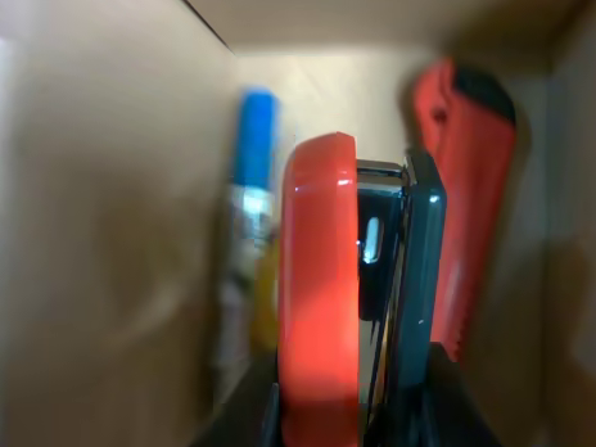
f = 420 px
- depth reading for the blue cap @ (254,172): 6 inches
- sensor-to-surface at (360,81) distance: 7 inches
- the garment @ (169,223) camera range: Garment not visible
